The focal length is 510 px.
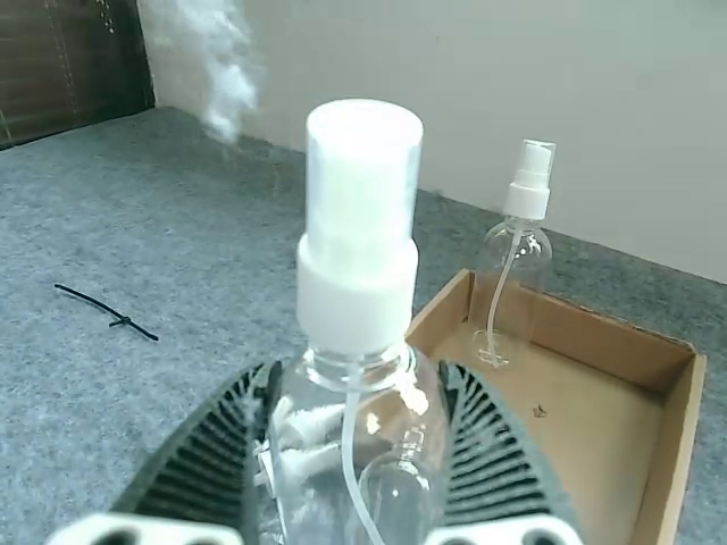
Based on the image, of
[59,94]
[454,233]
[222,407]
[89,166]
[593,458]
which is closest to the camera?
[222,407]

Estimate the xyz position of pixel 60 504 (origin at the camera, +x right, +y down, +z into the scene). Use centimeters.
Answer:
(-15.4, 11.3, 25.0)

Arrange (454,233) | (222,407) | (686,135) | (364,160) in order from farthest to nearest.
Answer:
1. (454,233)
2. (686,135)
3. (222,407)
4. (364,160)

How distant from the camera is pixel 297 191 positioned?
537 millimetres

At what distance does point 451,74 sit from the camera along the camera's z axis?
47.3cm

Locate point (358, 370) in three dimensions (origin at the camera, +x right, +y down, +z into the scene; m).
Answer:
(-0.003, 0.019, 0.100)

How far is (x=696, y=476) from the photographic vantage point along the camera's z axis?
0.276 m

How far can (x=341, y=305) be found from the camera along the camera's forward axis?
0.090 meters

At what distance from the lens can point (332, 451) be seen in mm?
103

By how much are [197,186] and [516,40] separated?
0.339 m

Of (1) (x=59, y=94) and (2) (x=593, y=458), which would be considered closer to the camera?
(2) (x=593, y=458)

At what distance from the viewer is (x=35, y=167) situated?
0.559 metres

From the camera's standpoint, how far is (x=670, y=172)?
411 mm

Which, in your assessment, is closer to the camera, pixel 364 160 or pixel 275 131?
pixel 364 160

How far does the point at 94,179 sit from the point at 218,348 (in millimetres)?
312

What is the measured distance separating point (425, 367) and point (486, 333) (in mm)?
225

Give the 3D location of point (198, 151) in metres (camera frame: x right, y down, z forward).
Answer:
(-0.211, -0.145, 0.610)

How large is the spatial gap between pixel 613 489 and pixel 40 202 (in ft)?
1.756

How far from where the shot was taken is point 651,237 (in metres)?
0.443

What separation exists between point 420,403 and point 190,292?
0.323 meters

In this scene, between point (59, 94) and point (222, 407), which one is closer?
point (222, 407)

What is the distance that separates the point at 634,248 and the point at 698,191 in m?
0.070

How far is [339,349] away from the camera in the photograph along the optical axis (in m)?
0.097
